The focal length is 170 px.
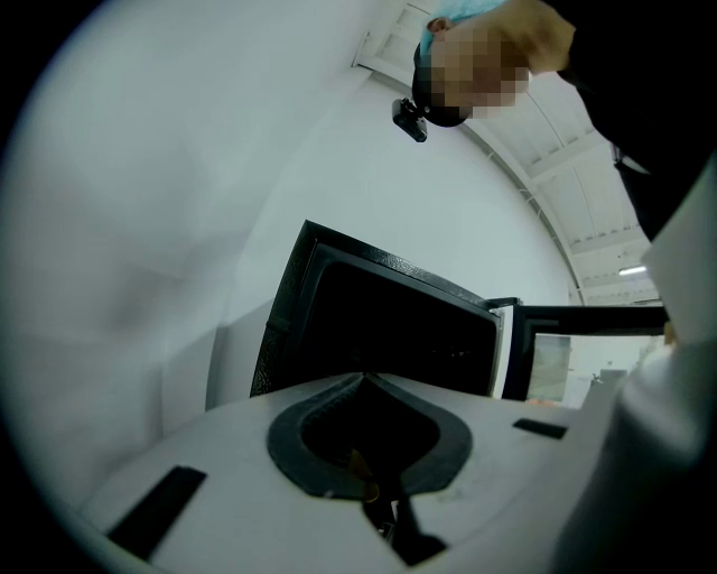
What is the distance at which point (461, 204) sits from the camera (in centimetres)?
76.7

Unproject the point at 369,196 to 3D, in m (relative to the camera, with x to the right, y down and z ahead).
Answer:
(0.036, -0.335, 0.583)

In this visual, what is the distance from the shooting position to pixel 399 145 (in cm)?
69.3

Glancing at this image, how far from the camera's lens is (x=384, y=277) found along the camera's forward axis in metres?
0.19

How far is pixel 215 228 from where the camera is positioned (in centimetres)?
36.9

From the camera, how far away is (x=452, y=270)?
0.67m

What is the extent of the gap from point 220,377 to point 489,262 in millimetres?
1203

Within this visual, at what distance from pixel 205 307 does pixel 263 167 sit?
1.507 feet

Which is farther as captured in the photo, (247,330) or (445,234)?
(445,234)

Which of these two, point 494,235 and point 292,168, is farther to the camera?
point 494,235

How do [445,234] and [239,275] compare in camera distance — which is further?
[445,234]

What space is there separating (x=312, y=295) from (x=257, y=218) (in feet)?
1.36

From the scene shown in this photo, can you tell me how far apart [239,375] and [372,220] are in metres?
0.63

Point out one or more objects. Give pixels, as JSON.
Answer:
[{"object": "fridge", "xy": [393, 324]}]

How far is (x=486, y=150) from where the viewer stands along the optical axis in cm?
103.9

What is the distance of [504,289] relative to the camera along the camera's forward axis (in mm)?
799

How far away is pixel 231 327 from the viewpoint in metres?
0.37

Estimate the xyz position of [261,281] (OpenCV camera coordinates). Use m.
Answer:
(-0.265, -0.013, 0.421)
